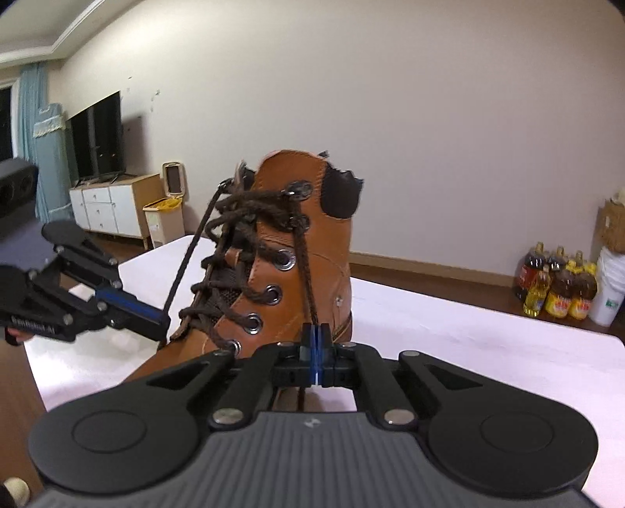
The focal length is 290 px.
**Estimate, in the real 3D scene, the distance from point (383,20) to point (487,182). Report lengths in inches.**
44.4

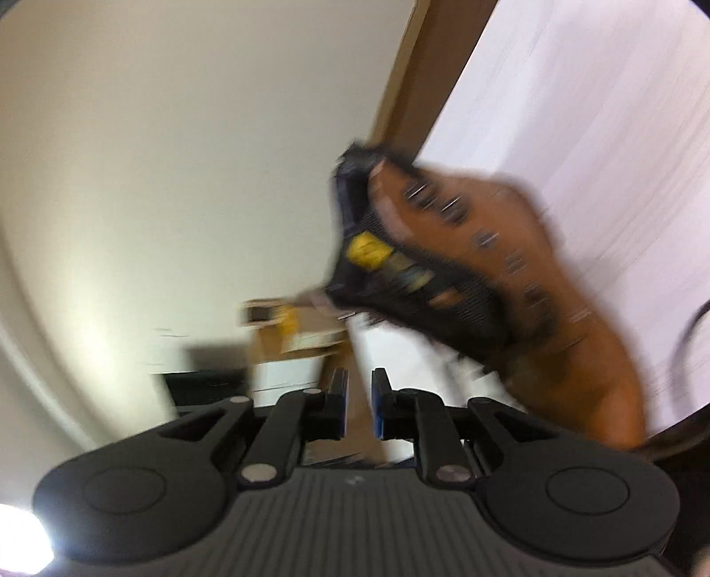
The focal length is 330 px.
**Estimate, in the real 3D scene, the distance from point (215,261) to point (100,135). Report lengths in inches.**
42.0

